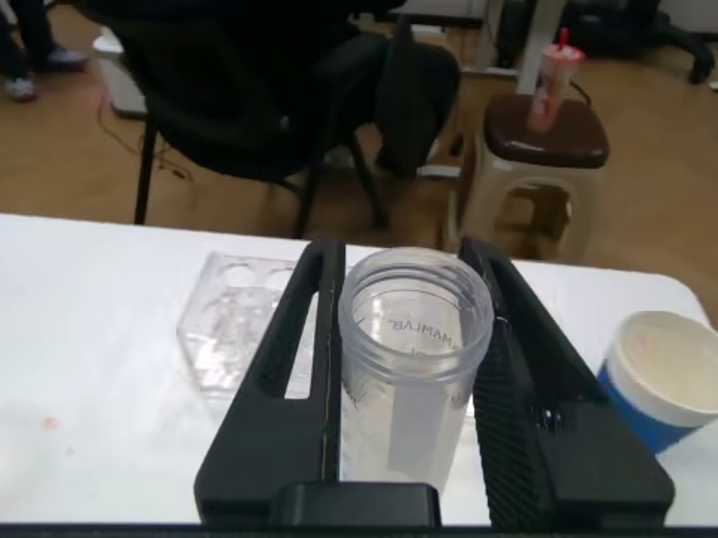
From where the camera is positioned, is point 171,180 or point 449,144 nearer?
point 171,180

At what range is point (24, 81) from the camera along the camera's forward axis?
6.792 feet

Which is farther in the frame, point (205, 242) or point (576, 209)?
point (576, 209)

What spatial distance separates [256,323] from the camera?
0.414 m

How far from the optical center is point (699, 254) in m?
1.547

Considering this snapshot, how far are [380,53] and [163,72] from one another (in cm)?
45.3

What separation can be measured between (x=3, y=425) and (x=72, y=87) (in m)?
2.335

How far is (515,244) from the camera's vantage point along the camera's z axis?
1548 millimetres

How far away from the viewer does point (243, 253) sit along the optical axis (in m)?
0.484

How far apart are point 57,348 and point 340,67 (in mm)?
760

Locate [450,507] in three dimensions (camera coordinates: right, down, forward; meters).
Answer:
(0.061, 0.159, 0.320)

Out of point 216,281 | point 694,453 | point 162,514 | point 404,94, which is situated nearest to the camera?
point 162,514

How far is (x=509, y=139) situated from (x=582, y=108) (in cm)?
26.7

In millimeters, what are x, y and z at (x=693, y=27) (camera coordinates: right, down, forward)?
(1930, -1394, 2767)

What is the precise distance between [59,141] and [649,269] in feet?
7.154

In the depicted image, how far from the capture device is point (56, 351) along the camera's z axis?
39.6 centimetres

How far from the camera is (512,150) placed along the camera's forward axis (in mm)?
1107

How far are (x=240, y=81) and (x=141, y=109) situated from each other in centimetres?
134.2

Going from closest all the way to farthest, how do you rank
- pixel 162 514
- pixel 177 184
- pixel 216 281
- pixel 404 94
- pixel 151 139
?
pixel 162 514 → pixel 216 281 → pixel 404 94 → pixel 151 139 → pixel 177 184

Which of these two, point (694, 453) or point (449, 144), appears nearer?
point (694, 453)

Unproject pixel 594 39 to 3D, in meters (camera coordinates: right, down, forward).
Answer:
(1.241, -1.209, 2.537)

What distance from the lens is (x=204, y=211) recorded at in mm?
1633

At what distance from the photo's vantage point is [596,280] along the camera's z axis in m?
0.466
